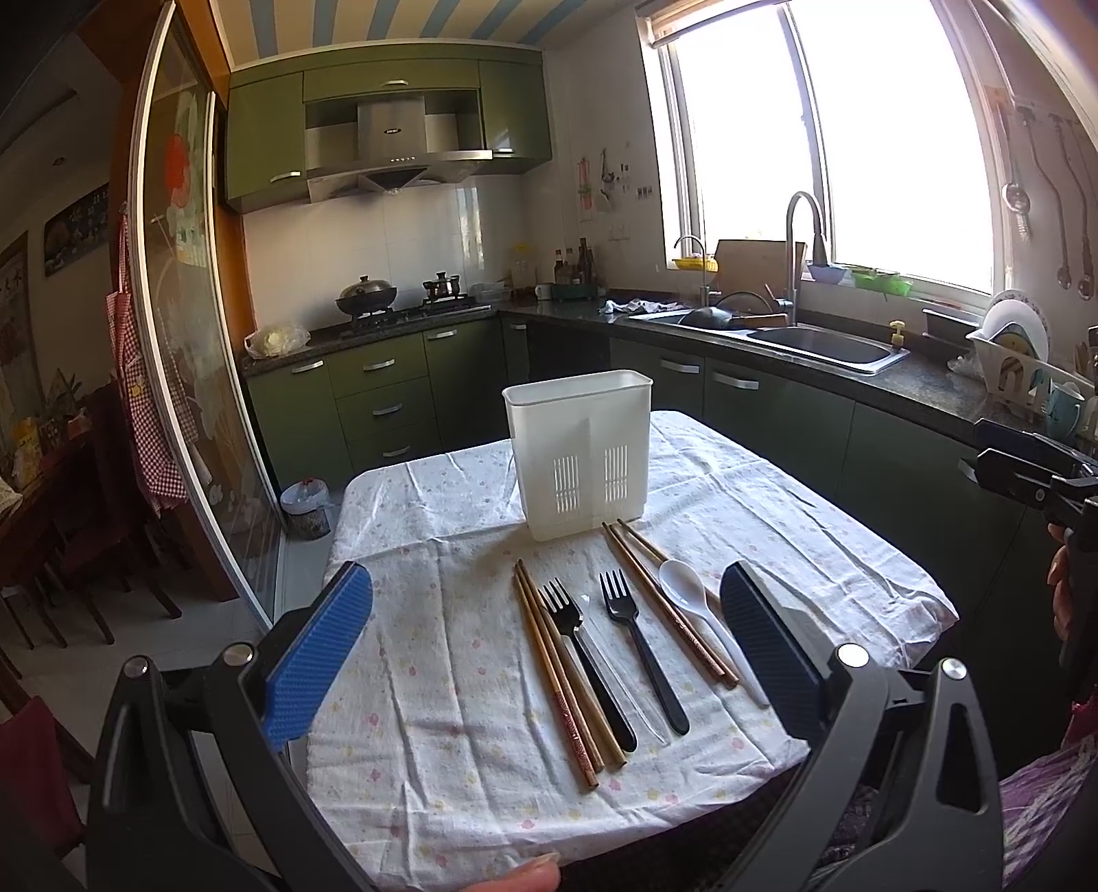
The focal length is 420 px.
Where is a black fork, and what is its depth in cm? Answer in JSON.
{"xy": [615, 593], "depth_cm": 36.4}
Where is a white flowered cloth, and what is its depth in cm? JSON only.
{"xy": [440, 763], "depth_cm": 22.2}
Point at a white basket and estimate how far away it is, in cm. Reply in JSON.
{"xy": [577, 431], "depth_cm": 40.4}
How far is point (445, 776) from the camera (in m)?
0.21
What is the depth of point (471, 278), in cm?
242.0
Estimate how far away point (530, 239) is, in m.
2.44
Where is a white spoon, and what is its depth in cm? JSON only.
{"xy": [684, 587], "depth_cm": 35.7}
